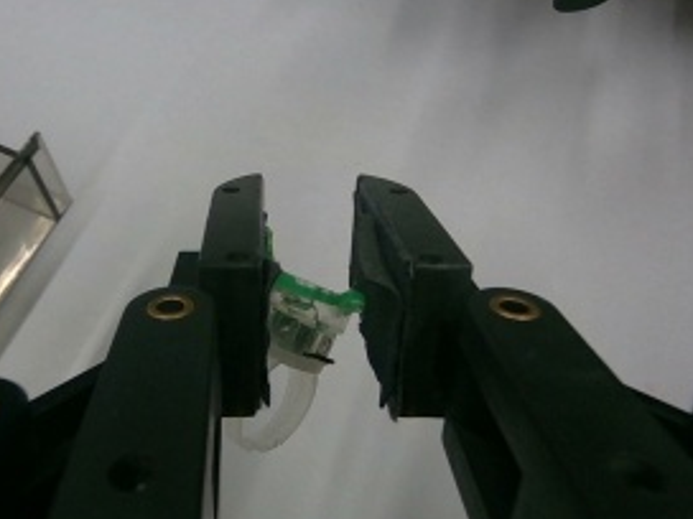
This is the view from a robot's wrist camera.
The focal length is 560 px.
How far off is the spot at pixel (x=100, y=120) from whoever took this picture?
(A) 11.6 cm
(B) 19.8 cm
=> B
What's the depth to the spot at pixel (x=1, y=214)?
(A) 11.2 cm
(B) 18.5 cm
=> A
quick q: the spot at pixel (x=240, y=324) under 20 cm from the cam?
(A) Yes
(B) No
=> A
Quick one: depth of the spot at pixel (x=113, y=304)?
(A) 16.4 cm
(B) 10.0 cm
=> A
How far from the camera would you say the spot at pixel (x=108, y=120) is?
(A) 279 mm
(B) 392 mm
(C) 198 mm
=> C
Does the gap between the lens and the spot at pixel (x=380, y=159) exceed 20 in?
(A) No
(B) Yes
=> A
